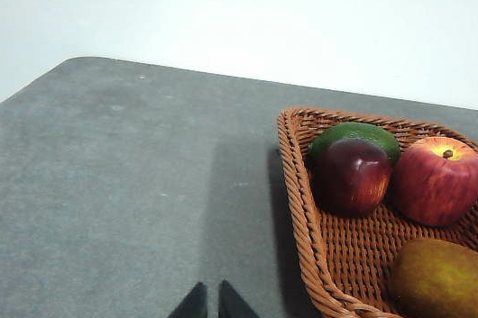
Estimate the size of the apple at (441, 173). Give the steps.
True size ≈ 8.0 cm
Edges: (412, 218), (463, 142)
Size in the image = sqrt((463 - 412)^2 + (218 - 142)^2) = 92 px
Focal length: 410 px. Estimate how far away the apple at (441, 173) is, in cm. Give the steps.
Distance from the camera = focal length * true size / size in the image = 410 * 8.0 / 92 = 35.7 cm
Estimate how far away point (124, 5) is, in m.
0.64
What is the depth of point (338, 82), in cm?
69.4
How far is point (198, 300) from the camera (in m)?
0.11
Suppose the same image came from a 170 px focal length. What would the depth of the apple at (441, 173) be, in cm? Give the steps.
Distance from the camera = focal length * true size / size in the image = 170 * 8.0 / 92 = 14.8 cm
